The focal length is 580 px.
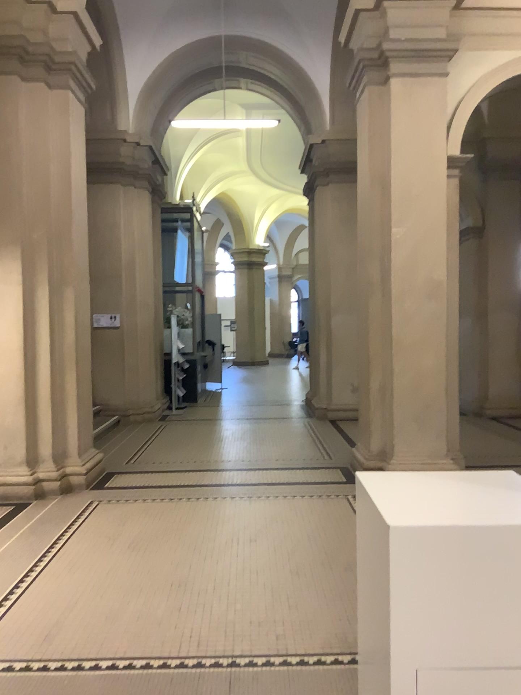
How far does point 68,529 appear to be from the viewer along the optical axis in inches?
177

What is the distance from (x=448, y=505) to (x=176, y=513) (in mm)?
3418

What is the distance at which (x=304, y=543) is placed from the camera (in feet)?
13.5

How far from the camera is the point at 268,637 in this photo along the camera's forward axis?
115 inches

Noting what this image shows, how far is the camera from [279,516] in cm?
470

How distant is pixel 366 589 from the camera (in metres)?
2.03

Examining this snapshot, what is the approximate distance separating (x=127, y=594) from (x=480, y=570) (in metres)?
2.42

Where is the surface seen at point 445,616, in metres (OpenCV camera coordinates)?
(0.53, 0.78, 1.63)

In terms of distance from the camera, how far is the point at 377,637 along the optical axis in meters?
1.94

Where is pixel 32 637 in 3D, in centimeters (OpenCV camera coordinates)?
(-115, 151, 293)

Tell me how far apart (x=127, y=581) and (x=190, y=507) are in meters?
1.41

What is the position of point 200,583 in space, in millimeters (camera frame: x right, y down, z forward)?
(-360, 1497, 3541)

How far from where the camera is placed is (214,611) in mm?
3207

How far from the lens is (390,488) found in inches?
77.7

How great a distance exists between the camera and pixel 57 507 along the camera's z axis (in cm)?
500
